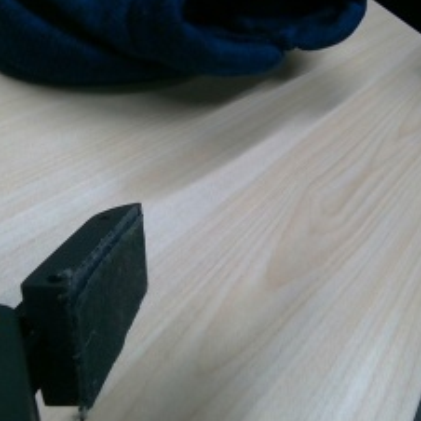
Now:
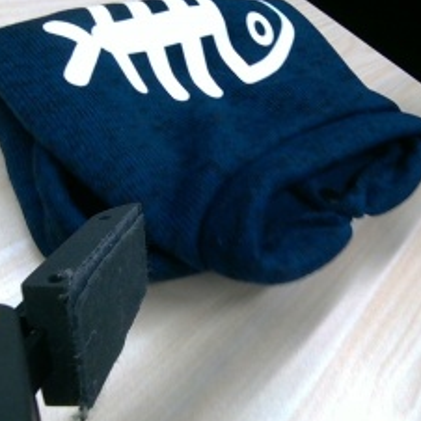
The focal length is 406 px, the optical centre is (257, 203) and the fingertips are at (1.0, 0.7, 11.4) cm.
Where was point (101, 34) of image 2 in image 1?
out of view
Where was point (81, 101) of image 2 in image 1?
out of view
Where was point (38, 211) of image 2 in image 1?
out of view
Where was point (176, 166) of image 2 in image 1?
out of view
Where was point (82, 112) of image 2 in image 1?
out of view
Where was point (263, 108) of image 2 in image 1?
out of view
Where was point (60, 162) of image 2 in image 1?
out of view
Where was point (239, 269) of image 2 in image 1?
[164, 38]
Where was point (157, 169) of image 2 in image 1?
out of view
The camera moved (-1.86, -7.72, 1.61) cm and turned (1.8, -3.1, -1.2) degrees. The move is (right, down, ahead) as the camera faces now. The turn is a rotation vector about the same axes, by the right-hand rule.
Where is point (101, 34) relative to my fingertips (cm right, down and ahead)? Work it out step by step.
Match in image 1: out of view, so can't triangulate
Estimated depth: about 18.0 cm
Right of the camera = (x - centre x) * depth / focal length = (101 - 257) * 18.0 / 406 = -6.9 cm
Down from the camera = (y - centre y) * depth / focal length = (34 - 203) * 18.0 / 406 = -7.5 cm
Offset = (right, down, depth) - fingertips = (-6.9, -7.5, 18.0) - (1.0, 0.7, 11.4) = (-7.9, -8.2, 6.6) cm
Between the fingers? no
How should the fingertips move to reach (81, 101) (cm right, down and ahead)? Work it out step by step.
Match in image 1: out of view, so can't triangulate
Estimated depth: about 15.3 cm
Right of the camera = (x - centre x) * depth / focal length = (81 - 257) * 15.3 / 406 = -6.6 cm
Down from the camera = (y - centre y) * depth / focal length = (101 - 203) * 15.3 / 406 = -3.8 cm
Offset = (right, down, depth) - fingertips = (-6.6, -3.8, 15.3) - (1.0, 0.7, 11.4) = (-7.6, -4.5, 3.9) cm
Between the fingers? no
